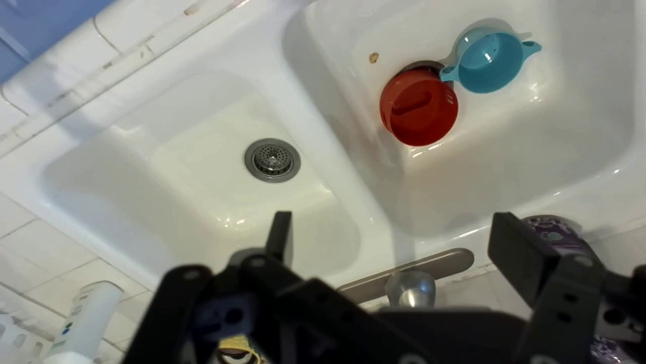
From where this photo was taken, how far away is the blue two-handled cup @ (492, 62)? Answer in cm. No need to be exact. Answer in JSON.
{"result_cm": 60}
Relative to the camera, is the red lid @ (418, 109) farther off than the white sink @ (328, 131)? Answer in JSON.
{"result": true}
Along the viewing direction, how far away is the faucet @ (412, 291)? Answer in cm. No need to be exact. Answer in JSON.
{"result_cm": 40}
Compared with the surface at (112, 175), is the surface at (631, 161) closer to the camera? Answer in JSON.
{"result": true}
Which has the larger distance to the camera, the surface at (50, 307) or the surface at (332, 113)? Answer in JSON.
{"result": "surface at (50, 307)"}
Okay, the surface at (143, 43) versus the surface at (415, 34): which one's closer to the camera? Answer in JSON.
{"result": "surface at (143, 43)"}
